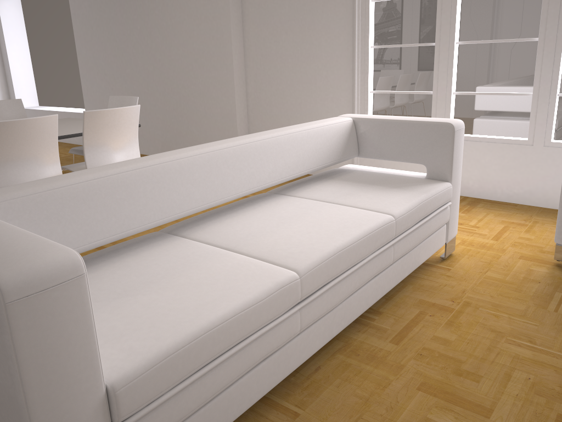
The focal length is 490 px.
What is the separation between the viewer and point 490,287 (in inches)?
104

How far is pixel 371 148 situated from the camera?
10.2ft

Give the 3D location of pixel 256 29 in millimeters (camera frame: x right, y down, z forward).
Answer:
(-272, -1865, 5300)

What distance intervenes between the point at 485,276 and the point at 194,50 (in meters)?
4.27

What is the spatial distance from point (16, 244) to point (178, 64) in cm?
519

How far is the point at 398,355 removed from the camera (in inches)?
81.8

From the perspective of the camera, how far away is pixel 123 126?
3705 mm

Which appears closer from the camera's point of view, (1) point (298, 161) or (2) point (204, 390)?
(2) point (204, 390)

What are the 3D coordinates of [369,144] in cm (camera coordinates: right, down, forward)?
(56, -36, 310)

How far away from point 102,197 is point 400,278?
1.49 meters

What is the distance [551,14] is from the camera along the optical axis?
357 cm

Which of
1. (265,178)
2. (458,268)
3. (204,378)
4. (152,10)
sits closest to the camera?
(204,378)

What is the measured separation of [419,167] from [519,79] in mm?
1104

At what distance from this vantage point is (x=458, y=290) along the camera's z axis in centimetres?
262

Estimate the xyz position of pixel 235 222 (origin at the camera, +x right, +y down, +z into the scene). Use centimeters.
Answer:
(-20, 10, 220)

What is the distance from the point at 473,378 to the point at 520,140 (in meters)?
2.61

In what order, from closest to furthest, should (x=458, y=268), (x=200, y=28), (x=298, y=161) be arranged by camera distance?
(x=298, y=161) → (x=458, y=268) → (x=200, y=28)

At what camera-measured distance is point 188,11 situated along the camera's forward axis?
5.62m

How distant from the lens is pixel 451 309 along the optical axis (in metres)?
2.44

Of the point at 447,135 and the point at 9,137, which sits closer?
the point at 447,135

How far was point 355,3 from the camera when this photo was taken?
447cm

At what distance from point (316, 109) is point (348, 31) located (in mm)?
839

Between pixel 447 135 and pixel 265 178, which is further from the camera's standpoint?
pixel 447 135
